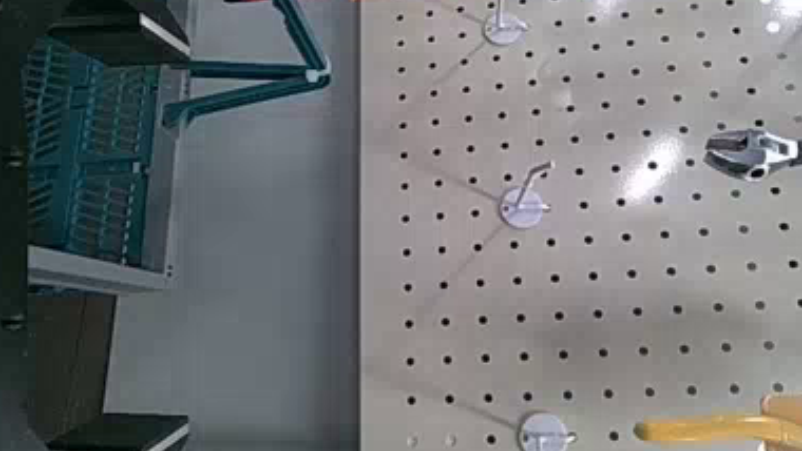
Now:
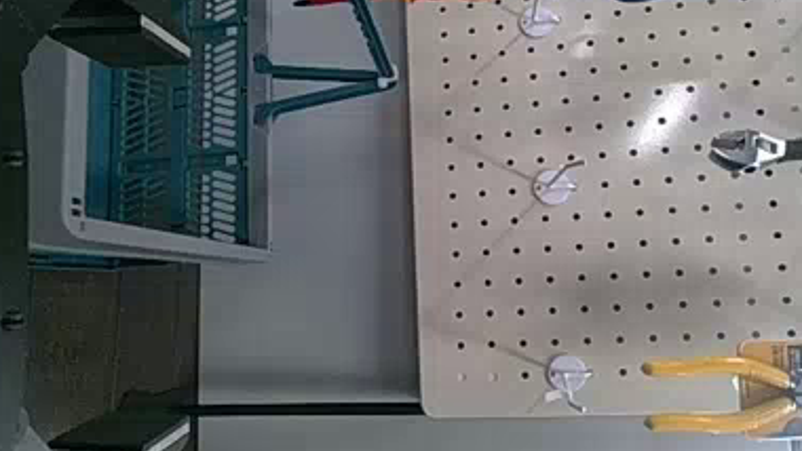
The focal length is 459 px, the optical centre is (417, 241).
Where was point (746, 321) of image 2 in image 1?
[764, 370]
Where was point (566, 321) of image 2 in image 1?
[541, 370]
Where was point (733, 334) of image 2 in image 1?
[749, 386]
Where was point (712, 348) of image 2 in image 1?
[724, 405]
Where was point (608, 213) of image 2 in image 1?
[589, 238]
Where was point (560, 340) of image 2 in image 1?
[533, 394]
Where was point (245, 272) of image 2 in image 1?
[166, 311]
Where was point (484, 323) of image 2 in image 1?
[440, 372]
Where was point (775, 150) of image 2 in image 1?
[786, 151]
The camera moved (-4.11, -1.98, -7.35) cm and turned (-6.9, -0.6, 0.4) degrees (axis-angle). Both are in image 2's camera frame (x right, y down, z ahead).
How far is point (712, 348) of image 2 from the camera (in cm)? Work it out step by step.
In image 1: (724, 405)
Lens distortion: small
With the camera's turn undone = (724, 405) rotated by (6.9, 0.6, -0.4) degrees = (721, 344)
Disparity in x = 721 - 712 = 9 px, too small to triangulate
Depth ≈ 40.1 cm
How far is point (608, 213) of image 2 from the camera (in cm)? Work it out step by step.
In image 1: (589, 238)
Lens distortion: small
With the camera's turn undone = (589, 238) rotated by (6.9, 0.6, -0.4) degrees = (596, 181)
Disparity in y = 181 - 213 = -32 px
Pixels from centre = 181 - 241 = -60 px
Depth = (focal length × move down - pixels from centre × move ahead) / disparity = (459 × (-1.98) - (-60) × (-7.35)) / (-32) = (-908.82 - 441) / (-32) = -1349.82 / (-32) = 42.2 cm
